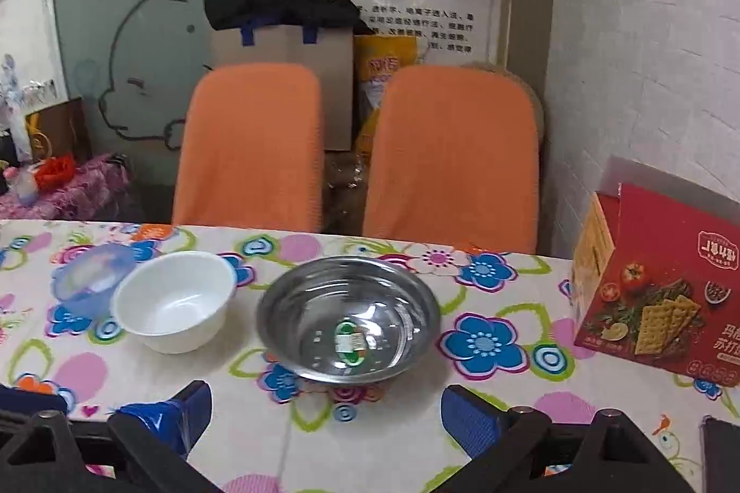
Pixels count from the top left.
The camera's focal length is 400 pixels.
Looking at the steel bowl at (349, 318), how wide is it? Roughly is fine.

The real width of the steel bowl at (349, 318) is roughly 142 millimeters.

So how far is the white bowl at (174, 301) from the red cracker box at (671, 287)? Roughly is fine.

The red cracker box at (671, 287) lies at a distance from the white bowl at (174, 301) of about 466 millimeters.

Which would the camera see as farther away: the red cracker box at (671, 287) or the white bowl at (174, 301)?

Comparing how far the red cracker box at (671, 287) and the white bowl at (174, 301) are from the camera, the farther is the white bowl.

